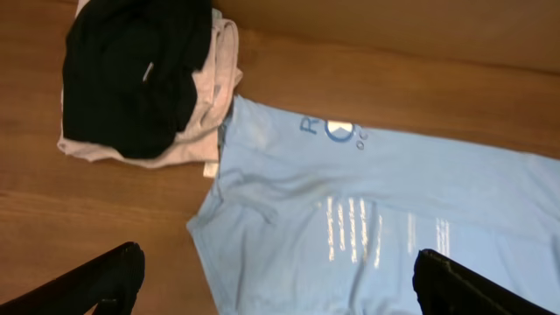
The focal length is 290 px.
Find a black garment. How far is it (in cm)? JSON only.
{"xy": [127, 113], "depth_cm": 38.8}
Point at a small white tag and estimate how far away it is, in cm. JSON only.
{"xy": [211, 165], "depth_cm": 50.2}
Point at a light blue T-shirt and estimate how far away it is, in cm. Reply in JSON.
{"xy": [339, 196], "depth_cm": 50.9}
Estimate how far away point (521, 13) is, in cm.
43.7
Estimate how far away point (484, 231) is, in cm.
51.9
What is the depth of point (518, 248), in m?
0.516
